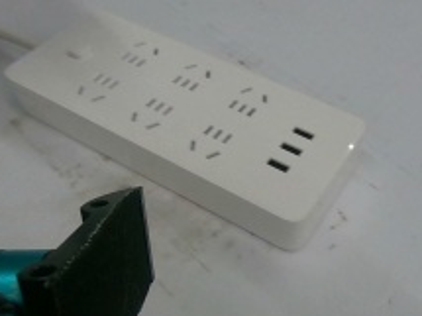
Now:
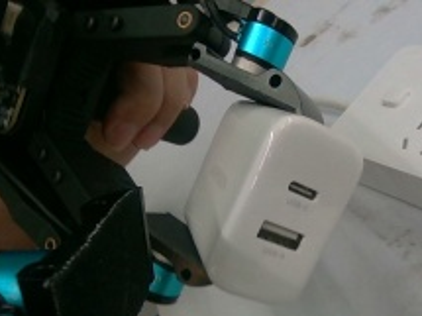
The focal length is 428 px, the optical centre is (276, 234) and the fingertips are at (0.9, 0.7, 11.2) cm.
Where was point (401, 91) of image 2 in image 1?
[85, 47]
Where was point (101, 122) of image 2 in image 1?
out of view
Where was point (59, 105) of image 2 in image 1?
out of view
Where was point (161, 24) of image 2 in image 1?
out of view
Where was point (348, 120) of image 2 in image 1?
[34, 60]
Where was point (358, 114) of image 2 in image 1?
[43, 57]
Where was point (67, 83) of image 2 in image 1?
out of view
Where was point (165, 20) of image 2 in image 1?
out of view
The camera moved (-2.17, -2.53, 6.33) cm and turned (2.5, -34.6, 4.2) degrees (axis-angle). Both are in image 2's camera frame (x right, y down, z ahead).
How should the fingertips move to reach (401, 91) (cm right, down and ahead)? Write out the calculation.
In image 1: (85, 47)
Lens distortion: small
Without the rotation = (85, 47) rotated by (-2.5, 34.6, -4.2) degrees = (345, 87)
Shift in x = 345 - 401 = -56 px
Pixels from centre = 345 - 276 = 69 px
Depth = (focal length * move right - pixels from centre * move ahead) / shift = (428 * (-2.17) - 69 * 6.33) / (-56) = (-928.76 - 436.77) / (-56) = -1365.53 / (-56) = 24.4 cm
Right of the camera = (x - centre x) * depth / focal length = (401 - 276) * 24.4 / 428 = 7.1 cm
Down from the camera = (y - centre y) * depth / focal length = (91 - 234) * 24.4 / 428 = -8.2 cm
Offset = (right, down, depth) - fingertips = (7.1, -8.2, 24.4) - (0.9, 0.7, 11.2) = (6.2, -8.9, 13.2) cm
Is that point where the fingertips would close? no
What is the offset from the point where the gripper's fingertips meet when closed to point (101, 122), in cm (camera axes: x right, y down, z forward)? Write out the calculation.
In image 1: out of view, so can't triangulate
Depth: about 18.6 cm
Right of the camera = (x - centre x) * depth / focal length = (101 - 276) * 18.6 / 428 = -7.6 cm
Down from the camera = (y - centre y) * depth / focal length = (122 - 234) * 18.6 / 428 = -4.9 cm
Offset = (right, down, depth) - fingertips = (-7.6, -4.9, 18.6) - (0.9, 0.7, 11.2) = (-8.5, -5.6, 7.4) cm
Is that point where the fingertips would close? no
